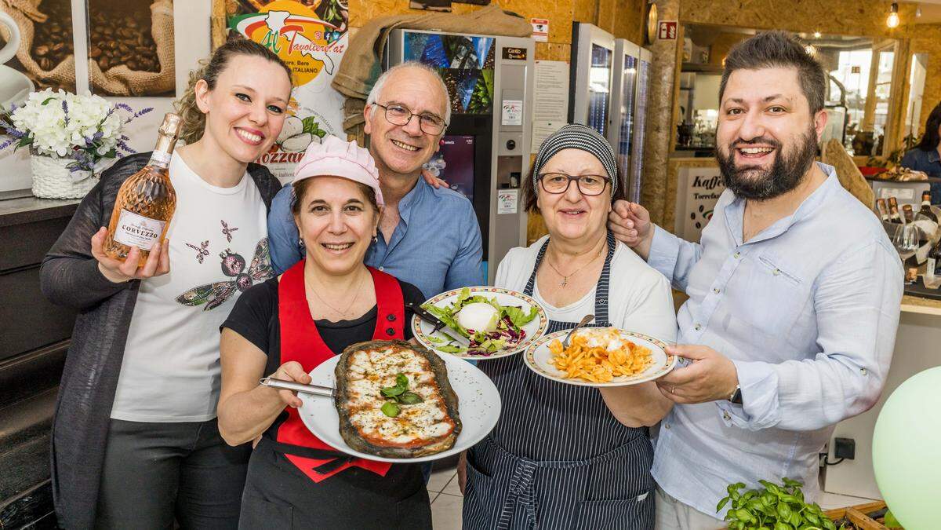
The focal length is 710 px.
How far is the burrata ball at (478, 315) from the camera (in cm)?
192.4
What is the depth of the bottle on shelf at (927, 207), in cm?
437.9
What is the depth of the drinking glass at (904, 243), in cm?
401.2
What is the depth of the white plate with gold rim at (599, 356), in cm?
164.9
